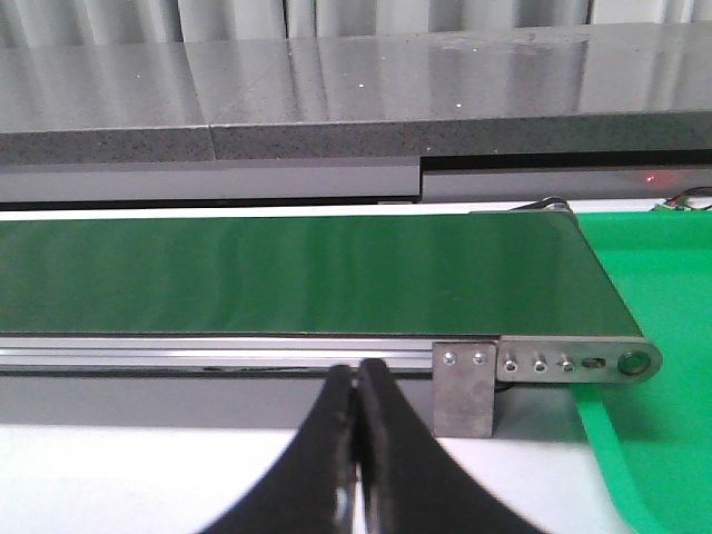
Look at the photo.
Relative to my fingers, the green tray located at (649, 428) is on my right.
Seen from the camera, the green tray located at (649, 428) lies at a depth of 314 millimetres.
